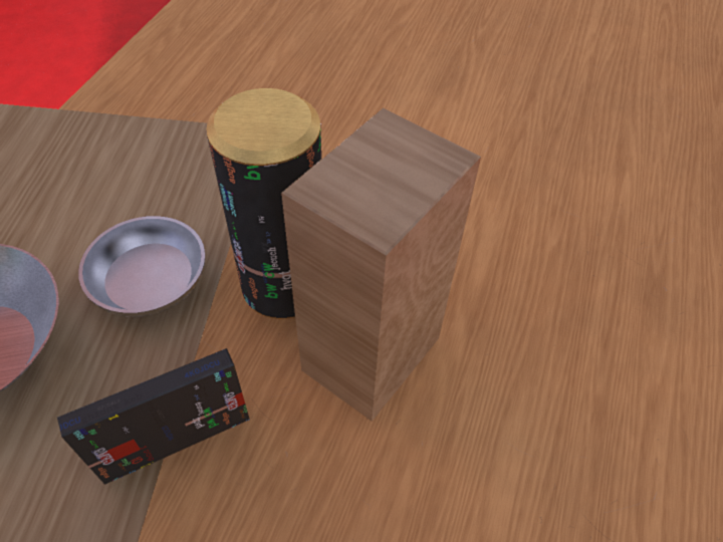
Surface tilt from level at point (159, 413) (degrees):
90
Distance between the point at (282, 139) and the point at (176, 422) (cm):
14.6
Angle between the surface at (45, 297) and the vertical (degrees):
36
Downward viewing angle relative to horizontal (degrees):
53
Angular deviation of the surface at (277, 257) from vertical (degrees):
0
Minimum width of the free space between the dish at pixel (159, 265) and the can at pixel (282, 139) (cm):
2.2
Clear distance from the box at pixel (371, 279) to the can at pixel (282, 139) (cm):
2.1
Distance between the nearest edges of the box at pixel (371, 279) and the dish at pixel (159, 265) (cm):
8.1
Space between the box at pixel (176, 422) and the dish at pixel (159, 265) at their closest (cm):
7.0
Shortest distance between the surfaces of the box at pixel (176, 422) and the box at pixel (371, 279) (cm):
3.8
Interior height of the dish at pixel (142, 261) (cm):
1.5
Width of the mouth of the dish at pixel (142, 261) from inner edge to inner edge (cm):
7.1
